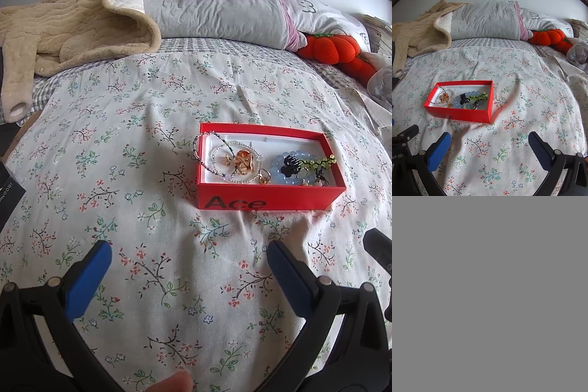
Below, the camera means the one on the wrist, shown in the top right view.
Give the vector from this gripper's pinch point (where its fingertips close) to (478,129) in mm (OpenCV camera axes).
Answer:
(-28, 23, 75)

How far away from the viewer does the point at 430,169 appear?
0.049m

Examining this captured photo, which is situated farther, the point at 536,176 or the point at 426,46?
the point at 426,46

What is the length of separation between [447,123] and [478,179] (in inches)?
6.48

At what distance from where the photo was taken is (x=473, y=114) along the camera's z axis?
0.632 ft

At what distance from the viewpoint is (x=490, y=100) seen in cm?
20.7

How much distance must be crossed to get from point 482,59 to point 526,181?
492mm

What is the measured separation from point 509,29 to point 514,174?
778 millimetres

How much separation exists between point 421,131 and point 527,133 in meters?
0.296

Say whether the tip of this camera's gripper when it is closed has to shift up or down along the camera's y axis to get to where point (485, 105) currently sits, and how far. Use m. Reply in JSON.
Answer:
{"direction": "up", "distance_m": 0.030}

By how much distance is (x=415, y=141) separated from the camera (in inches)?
7.21

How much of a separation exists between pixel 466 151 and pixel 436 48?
596 millimetres

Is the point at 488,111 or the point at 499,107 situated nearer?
the point at 488,111

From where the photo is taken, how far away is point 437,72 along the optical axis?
386 millimetres

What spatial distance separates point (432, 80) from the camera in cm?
33.8

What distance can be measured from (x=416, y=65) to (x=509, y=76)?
0.638m

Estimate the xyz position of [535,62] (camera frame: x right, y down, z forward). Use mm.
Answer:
(226, -182, 406)

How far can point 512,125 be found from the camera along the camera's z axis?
0.715 ft

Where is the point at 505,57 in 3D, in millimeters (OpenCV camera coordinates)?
(76, -203, 426)

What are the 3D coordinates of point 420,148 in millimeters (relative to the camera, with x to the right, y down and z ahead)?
(-190, 132, 171)

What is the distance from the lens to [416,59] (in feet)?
1.653

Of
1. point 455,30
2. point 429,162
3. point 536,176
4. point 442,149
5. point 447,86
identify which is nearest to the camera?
point 429,162

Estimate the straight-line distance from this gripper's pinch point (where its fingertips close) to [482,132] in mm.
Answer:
85

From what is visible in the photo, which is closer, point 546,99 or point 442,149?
point 442,149

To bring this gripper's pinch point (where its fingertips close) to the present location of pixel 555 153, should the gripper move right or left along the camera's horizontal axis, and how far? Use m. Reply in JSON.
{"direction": "right", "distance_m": 0.056}

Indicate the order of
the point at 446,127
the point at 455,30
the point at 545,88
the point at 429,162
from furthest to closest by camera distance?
the point at 455,30, the point at 545,88, the point at 446,127, the point at 429,162

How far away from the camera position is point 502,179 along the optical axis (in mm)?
130
